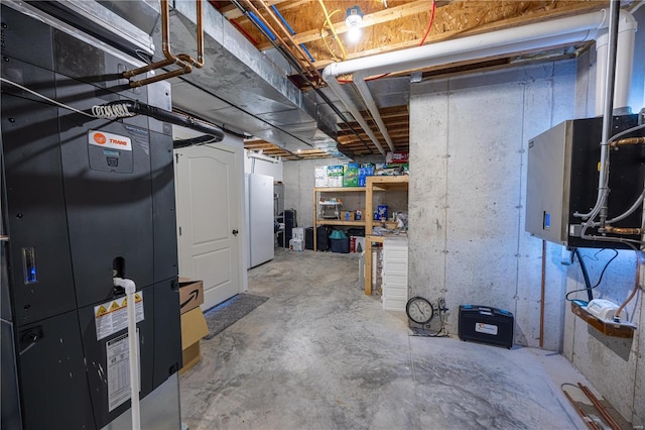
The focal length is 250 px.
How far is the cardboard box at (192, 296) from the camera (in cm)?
204.7
